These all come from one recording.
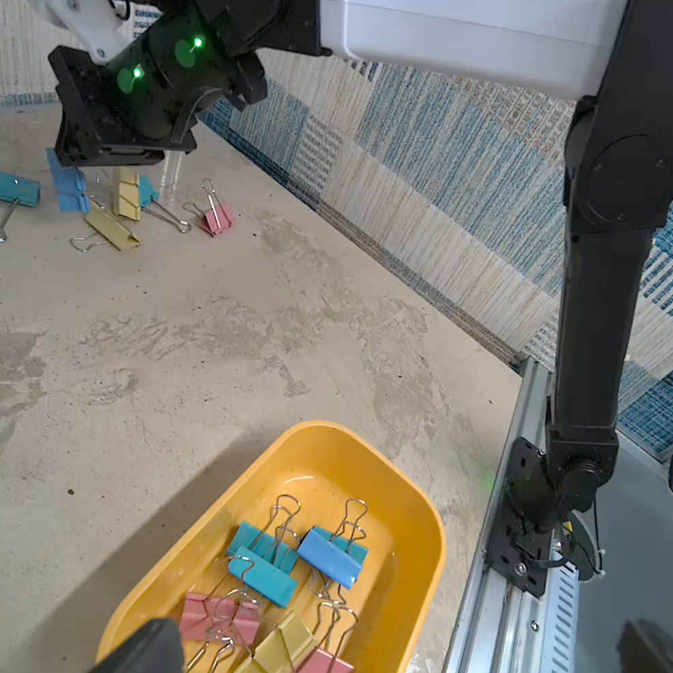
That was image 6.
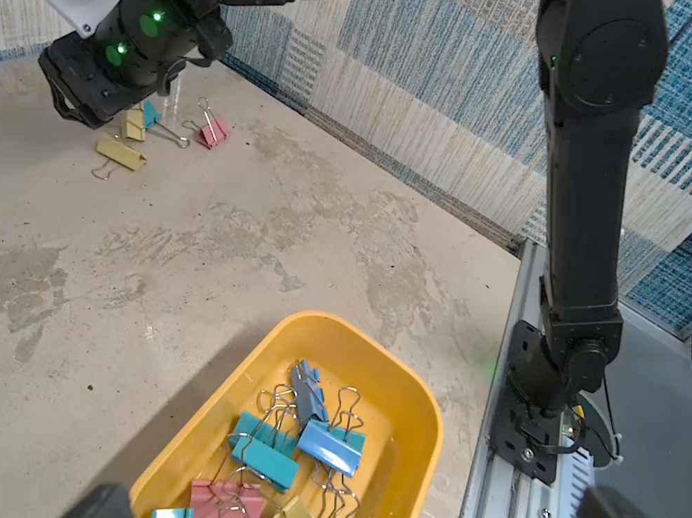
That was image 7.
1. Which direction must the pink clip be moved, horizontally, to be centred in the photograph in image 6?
right
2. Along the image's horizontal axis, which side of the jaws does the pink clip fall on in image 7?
left
